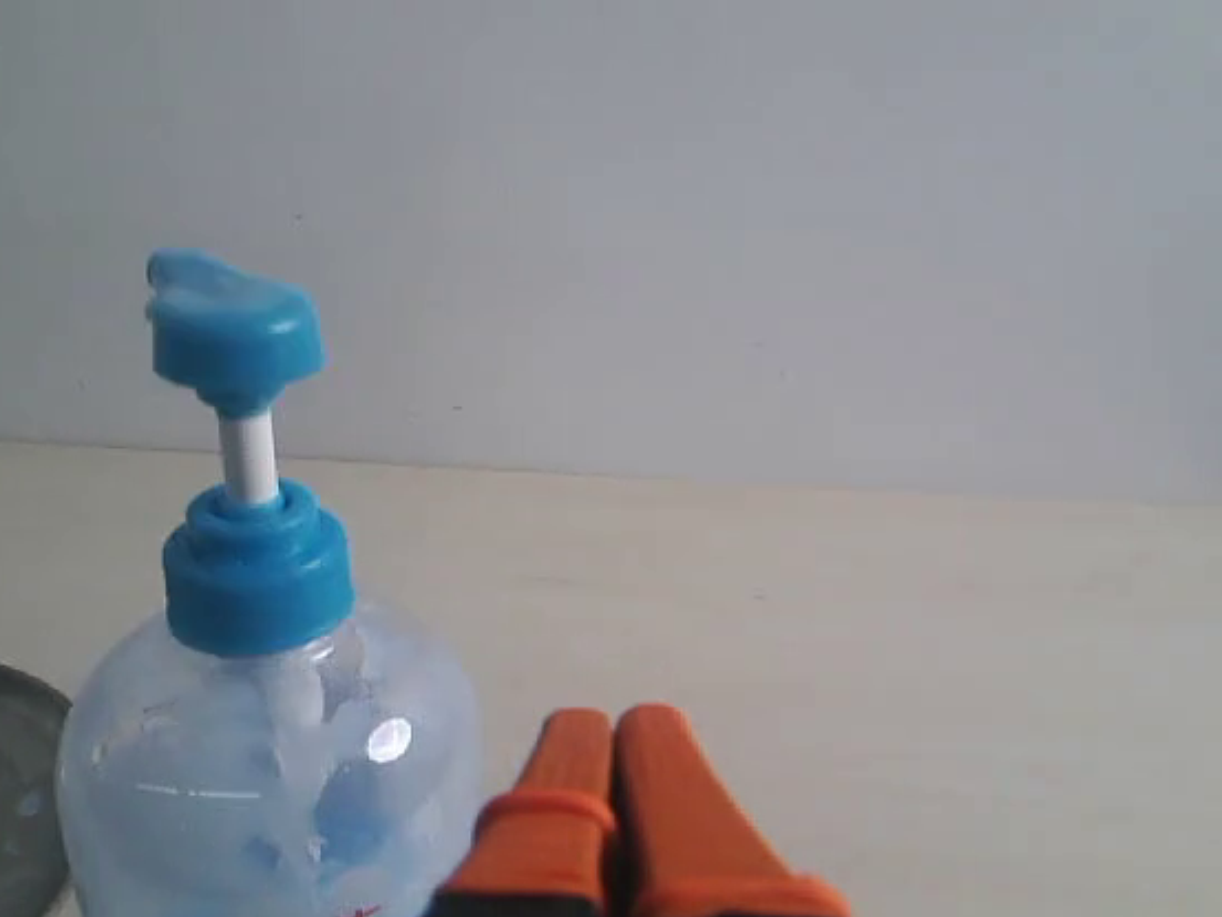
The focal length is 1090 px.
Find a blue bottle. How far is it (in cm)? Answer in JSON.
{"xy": [261, 818], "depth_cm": 20.4}
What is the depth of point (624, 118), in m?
0.63
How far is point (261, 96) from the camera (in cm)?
63.5
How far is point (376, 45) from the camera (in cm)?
61.7
